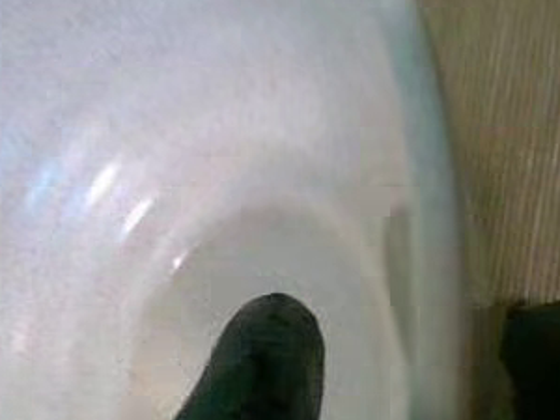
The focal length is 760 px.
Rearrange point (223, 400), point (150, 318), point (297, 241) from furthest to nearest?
point (150, 318), point (297, 241), point (223, 400)

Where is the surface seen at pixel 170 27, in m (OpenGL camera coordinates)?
(-0.021, 0.036, -0.155)

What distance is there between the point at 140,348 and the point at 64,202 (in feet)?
0.12

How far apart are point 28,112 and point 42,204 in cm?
2.1

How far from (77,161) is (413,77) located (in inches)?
4.43

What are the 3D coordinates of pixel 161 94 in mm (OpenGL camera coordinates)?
(-24, 24, -162)

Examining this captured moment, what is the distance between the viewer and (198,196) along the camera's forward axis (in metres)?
0.16

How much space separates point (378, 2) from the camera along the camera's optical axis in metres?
0.08

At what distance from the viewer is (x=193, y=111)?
15.9cm

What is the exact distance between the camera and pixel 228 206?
0.510 feet

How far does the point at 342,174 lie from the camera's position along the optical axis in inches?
5.24

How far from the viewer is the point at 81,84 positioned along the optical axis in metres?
0.17

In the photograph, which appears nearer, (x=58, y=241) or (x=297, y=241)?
(x=297, y=241)

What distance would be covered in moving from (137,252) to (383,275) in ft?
0.22

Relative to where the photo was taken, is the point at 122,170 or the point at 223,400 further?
the point at 122,170

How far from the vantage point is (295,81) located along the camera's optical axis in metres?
0.14

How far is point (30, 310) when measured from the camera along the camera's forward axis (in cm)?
18.1
